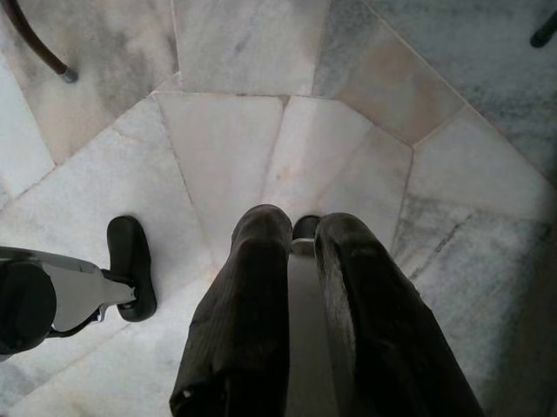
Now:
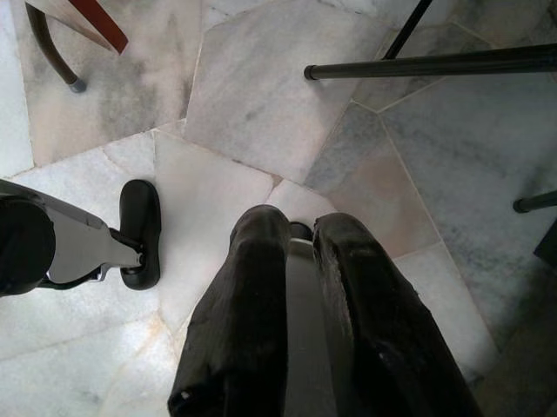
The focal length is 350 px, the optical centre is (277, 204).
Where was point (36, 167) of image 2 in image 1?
[57, 165]
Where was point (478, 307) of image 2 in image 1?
[526, 159]
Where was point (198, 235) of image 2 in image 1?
[228, 180]
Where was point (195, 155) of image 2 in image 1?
[200, 103]
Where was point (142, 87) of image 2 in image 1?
[129, 56]
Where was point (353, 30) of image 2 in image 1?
out of view
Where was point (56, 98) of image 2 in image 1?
[54, 94]
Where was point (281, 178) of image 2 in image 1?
[288, 96]
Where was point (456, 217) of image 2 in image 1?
[474, 75]
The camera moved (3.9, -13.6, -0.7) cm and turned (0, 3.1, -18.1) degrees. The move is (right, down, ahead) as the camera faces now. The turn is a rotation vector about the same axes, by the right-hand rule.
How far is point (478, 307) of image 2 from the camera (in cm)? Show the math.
Match in image 1: (526, 159)
Lens distortion: small
Corrected for the turn = (526, 159) rotated by (0, -3.1, 18.1) degrees = (500, 234)
Parallax in y = 234 − 307 = -73 px
Pixels from centre = 234 − 204 = 30 px
Depth = (focal length × move down − pixels from centre × move ahead) ÷ parallax = (350 × (-13.6) − 30 × (-0.7)) ÷ (-73) = (-4760 − (-21)) ÷ (-73) = -4739 ÷ (-73) = 64.9 cm
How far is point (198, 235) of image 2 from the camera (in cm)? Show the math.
Match in image 1: (228, 180)
Lens distortion: small
Corrected for the turn = (228, 180) rotated by (0, -3.1, 18.1) degrees = (219, 163)
Parallax in y = 163 − 235 = -72 px
Pixels from centre = 163 − 204 = -41 px
Depth = (focal length × move down − pixels from centre × move ahead) ÷ parallax = (350 × (-13.6) − (-41) × (-0.7)) ÷ (-72) = (-4760 − 28.7) ÷ (-72) = -4788.7 ÷ (-72) = 66.5 cm
